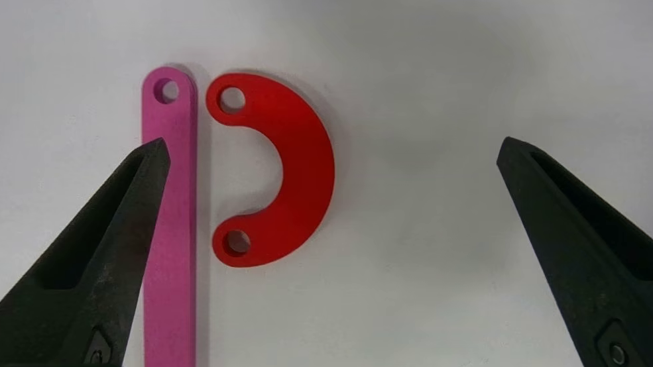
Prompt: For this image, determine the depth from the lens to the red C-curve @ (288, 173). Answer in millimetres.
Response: Roughly 149 mm.

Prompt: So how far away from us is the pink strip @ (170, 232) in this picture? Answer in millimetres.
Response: Depth: 151 mm.

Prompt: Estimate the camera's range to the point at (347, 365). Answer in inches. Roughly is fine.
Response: I'd say 6 in.

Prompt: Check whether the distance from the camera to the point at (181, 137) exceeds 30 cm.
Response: no

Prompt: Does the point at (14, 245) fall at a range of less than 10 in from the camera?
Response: yes

